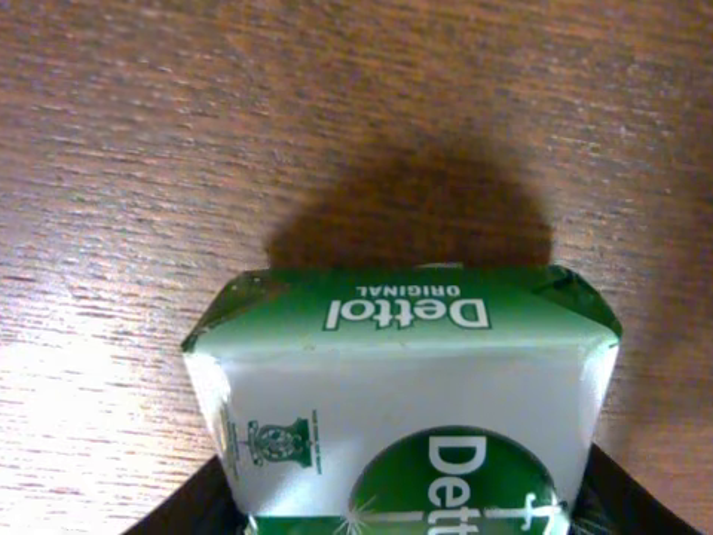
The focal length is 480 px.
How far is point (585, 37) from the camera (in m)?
0.068
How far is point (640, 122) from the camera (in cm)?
7.3
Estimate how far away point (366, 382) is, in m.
0.057
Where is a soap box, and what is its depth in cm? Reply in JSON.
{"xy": [404, 370], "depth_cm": 5.7}
